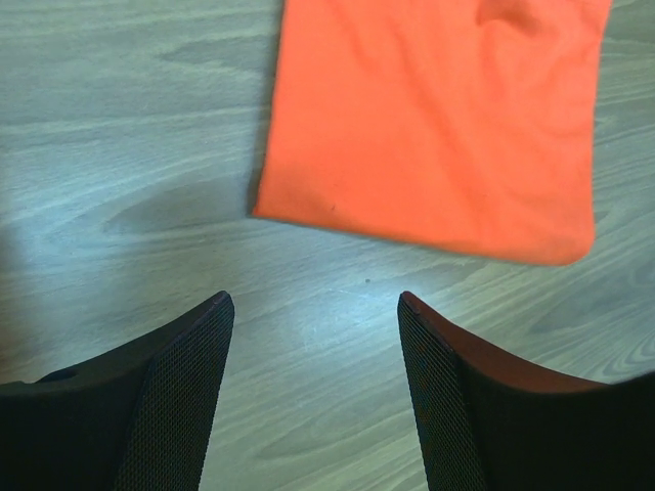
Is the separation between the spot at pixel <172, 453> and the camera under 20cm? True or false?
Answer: true
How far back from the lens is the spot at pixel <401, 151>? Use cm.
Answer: about 23.7cm
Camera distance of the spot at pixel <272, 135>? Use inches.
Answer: about 8.3in
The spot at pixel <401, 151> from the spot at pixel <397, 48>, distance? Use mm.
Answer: about 58mm
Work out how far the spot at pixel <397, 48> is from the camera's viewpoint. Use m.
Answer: about 0.228m
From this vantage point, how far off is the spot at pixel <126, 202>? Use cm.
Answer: about 19.4cm
